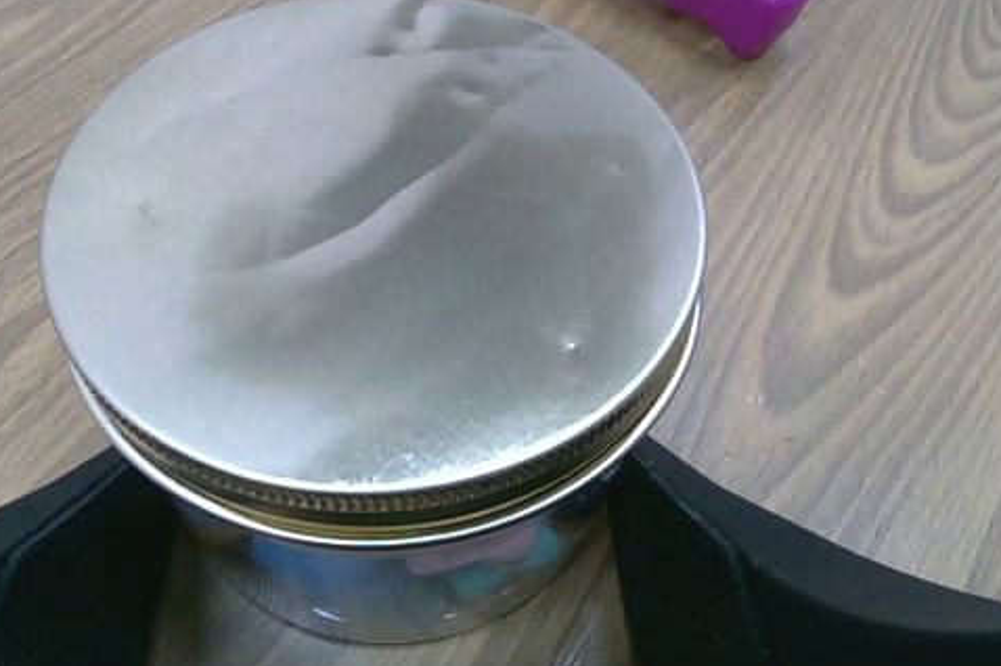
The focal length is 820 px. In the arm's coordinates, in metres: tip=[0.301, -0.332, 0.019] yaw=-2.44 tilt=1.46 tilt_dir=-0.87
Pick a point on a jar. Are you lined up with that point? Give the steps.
Jar: at (373, 243)
Spot straight below the gripper: (393, 440)
Gap right in the picture ≈ -0.002 m
Gap up in the picture ≈ -0.005 m (measured parallel to the ground, though from here the point appears above the landing spot)
Picture right, in the arm's axes = (cos(yaw), sin(yaw)) = (cos(-2.44), sin(-2.44)) = (-0.764, -0.645)
Picture up, in the arm's axes = (-sin(yaw), cos(yaw)) = (0.645, -0.764)
Move = gap right × picture right + gap up × picture up = -0.002 × (-0.764, -0.645) + (-0.005) × (0.645, -0.764) = (-0.002, 0.005) m
Target = tip + move = (0.301, -0.332) + (-0.002, 0.005) = (0.299, -0.327) m
Distance to move = √((-0.002)² + 0.005²) = 0.005 m
Lined up (within 0.02 m)? 0.005 < 0.02, so yes
